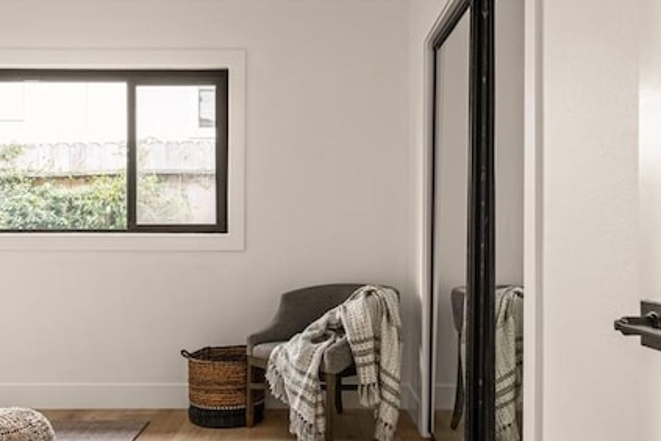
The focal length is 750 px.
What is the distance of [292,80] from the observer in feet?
14.8

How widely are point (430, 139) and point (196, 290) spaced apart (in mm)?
1674

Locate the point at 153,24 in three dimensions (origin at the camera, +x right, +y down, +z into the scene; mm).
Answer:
(-1060, -1176, 4491)

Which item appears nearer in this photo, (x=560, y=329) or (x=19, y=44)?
(x=560, y=329)

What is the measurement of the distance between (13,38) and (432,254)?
281 cm

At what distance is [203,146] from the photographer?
4628mm

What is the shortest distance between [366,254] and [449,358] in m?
1.26

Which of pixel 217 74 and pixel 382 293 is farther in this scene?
pixel 217 74

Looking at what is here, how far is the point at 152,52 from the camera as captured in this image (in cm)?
449

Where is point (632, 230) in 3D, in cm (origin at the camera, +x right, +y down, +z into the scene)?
(62, 2, 155)

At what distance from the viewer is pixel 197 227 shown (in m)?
4.58

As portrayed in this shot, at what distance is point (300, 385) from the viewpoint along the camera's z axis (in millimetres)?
3551

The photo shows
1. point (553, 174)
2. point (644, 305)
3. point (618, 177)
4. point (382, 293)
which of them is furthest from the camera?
point (382, 293)

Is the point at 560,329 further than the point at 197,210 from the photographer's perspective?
No

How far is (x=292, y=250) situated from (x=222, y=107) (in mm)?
985

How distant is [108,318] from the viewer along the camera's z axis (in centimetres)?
448

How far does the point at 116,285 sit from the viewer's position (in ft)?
14.7

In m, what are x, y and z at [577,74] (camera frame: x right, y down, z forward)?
(0.58, -0.34, 1.77)

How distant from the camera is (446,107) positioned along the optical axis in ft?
11.7

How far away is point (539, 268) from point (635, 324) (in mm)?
803

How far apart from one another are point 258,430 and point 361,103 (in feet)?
6.49

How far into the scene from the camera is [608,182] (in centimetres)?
163

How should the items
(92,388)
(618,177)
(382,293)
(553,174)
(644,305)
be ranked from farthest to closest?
(92,388)
(382,293)
(553,174)
(618,177)
(644,305)
